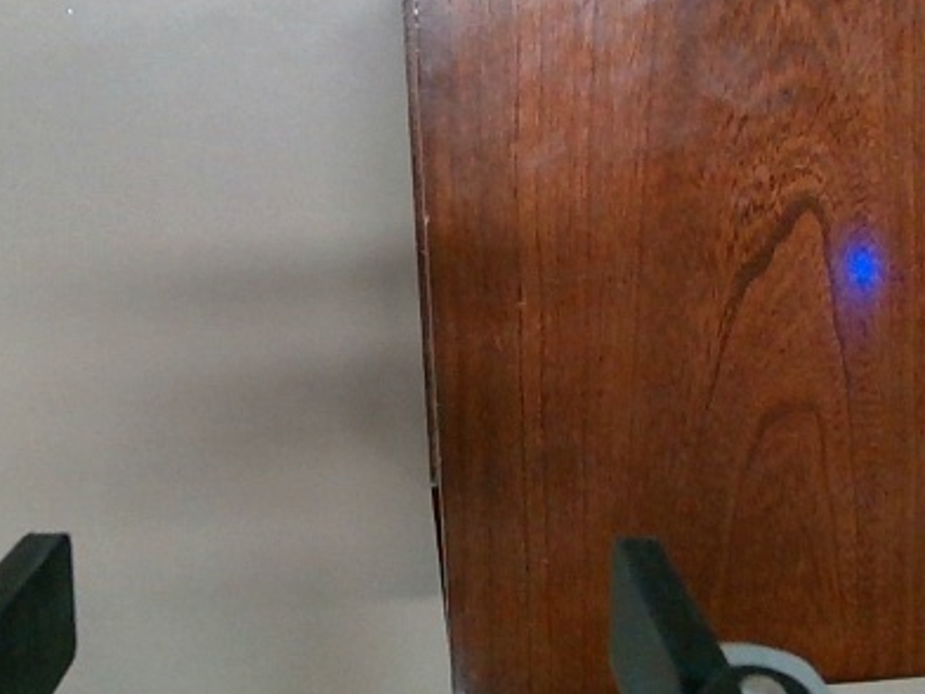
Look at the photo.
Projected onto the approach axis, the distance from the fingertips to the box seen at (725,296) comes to 21.7 cm.
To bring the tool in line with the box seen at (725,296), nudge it right.
